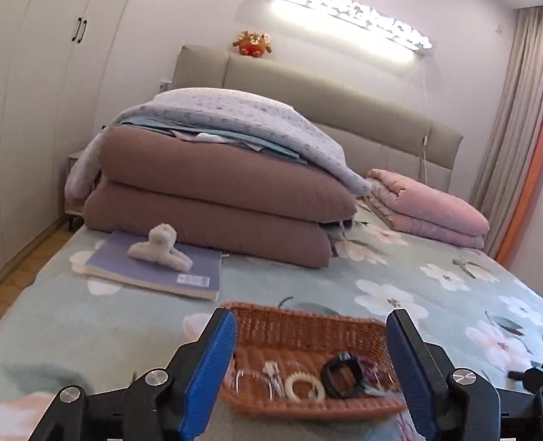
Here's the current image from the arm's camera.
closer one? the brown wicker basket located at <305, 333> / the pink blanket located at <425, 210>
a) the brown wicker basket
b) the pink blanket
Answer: a
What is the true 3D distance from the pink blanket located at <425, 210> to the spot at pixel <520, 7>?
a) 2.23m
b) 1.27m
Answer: a
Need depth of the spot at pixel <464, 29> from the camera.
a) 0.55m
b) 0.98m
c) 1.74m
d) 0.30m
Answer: c
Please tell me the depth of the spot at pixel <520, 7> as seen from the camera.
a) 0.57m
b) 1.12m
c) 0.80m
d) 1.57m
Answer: d
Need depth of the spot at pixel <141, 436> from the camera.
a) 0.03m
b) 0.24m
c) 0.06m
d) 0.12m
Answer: c
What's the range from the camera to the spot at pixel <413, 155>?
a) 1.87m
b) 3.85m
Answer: a
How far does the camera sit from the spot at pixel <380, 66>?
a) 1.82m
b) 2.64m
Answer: a
